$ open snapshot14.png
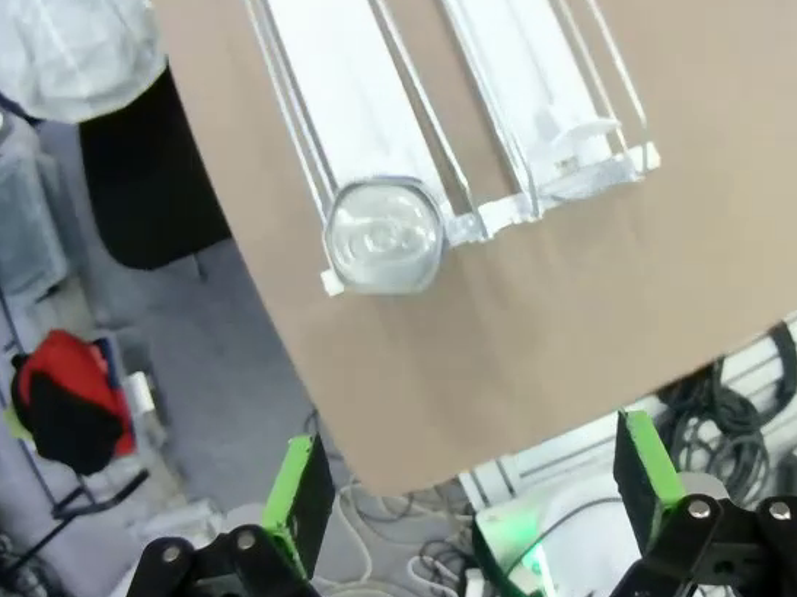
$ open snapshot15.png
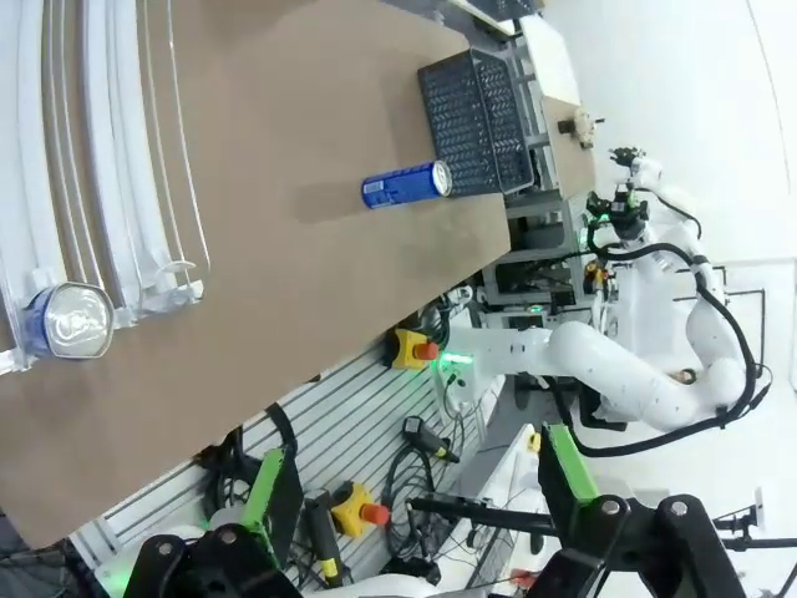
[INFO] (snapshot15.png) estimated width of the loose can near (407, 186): 0.051 m.
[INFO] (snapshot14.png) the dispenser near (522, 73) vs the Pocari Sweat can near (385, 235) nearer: The Pocari Sweat can.
